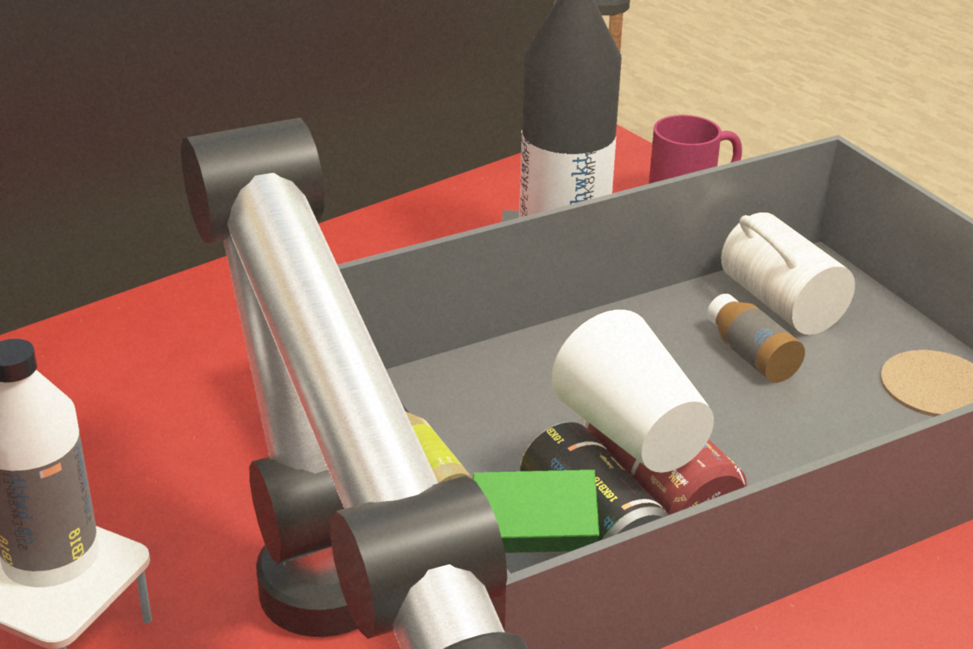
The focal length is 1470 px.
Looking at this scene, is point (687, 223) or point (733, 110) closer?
point (687, 223)

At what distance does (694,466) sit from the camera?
109.7 cm

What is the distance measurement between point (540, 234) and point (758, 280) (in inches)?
8.51

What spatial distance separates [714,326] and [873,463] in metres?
0.345

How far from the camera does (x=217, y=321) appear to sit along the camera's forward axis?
1380 mm

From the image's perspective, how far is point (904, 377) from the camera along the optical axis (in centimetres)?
131.2

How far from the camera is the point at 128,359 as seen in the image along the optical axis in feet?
4.352

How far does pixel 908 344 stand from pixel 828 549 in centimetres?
34.2

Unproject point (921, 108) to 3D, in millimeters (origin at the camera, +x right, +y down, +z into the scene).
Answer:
(1077, -535, 3638)

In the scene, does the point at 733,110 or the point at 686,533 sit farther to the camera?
the point at 733,110

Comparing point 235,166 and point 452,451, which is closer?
point 235,166

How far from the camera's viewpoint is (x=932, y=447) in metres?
1.084

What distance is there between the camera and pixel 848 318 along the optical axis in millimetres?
1397

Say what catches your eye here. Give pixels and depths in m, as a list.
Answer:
- mug (787, 273): 1.348 m
- box (543, 508): 1.044 m

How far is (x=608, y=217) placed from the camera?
1.353m

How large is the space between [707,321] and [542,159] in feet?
0.722

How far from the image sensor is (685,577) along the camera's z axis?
3.333ft

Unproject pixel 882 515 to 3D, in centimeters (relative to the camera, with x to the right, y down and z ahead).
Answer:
(29.6, 14.3, 109.8)
